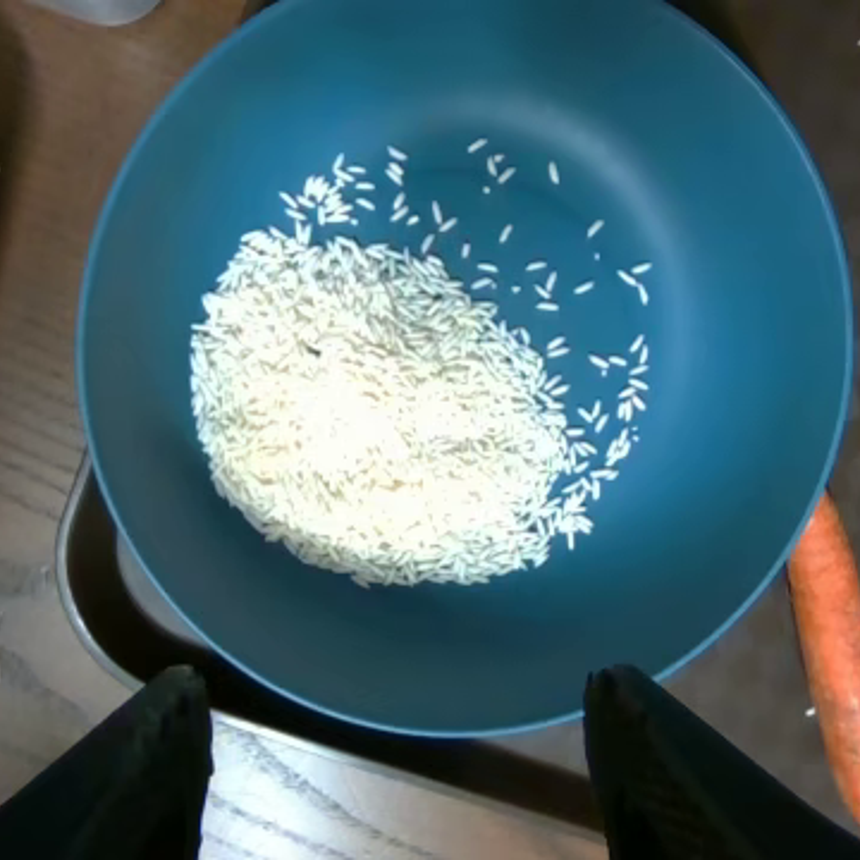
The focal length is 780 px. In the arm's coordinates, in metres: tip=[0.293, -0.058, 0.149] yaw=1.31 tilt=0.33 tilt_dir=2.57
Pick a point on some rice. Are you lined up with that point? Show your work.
Rice: pixel (373, 419)
Spot straight below the gripper: (347, 476)
Error right in the image ~ 0.008 m
Error up in the image ~ 0.018 m
Image right, in the arm's axes = (cos(yaw), sin(yaw)) = (cos(1.31), sin(1.31)) = (0.258, 0.966)
Image up, in the arm's axes = (-sin(yaw), cos(yaw)) = (-0.966, 0.258)
Move = error right * image right + error up * image up = 0.008 * (0.258, 0.966) + 0.018 * (-0.966, 0.258) = (-0.015, 0.012) m
Goal = tip + move = (0.293, -0.058) + (-0.015, 0.012) = (0.278, -0.046) m
Distance to move = sqrt((-0.015)**2 + 0.012**2) = 0.019 m
Lined up (within 0.02 m)? 0.019 < 0.02, so yes
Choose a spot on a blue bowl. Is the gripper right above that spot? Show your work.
Blue bowl: pixel (708, 285)
Spot straight below the gripper: (347, 476)
Error right in the image ~ 0.108 m
Error up in the image ~ 0.059 m
Image right, in the arm's axes = (cos(yaw), sin(yaw)) = (cos(1.31), sin(1.31)) = (0.258, 0.966)
Image up, in the arm's axes = (-sin(yaw), cos(yaw)) = (-0.966, 0.258)
Move = error right * image right + error up * image up = 0.108 * (0.258, 0.966) + 0.059 * (-0.966, 0.258) = (-0.029, 0.120) m
Goal = tip + move = (0.293, -0.058) + (-0.029, 0.120) = (0.264, 0.062) m
Distance to move = sqrt((-0.029)**2 + 0.120**2) = 0.123 m
Lined up (within 0.02 m)? 0.123 >= 0.02, so no
